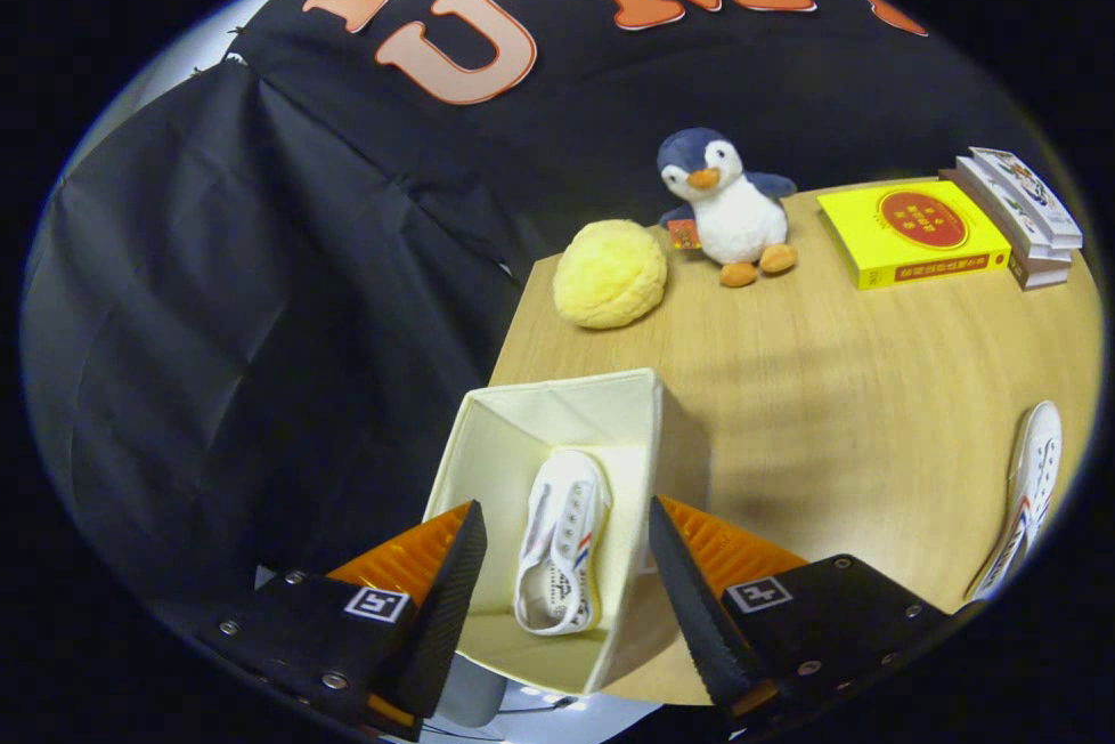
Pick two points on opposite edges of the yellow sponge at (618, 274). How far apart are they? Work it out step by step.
Actual size ≈ 14.1 cm
Edge pixels: (555, 274), (666, 274)
Apparent size = 666 − 555 = 111 px
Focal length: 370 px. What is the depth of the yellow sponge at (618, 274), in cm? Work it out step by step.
Depth = focal length × actual size ÷ apparent size = 370 × 14.1 ÷ 111 = 47.0 cm
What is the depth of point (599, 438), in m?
0.352
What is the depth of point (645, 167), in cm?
62.7
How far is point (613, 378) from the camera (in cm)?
25.1
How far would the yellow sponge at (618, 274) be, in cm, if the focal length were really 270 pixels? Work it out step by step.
Depth = focal length × actual size ÷ apparent size = 270 × 14.1 ÷ 111 = 34.3 cm
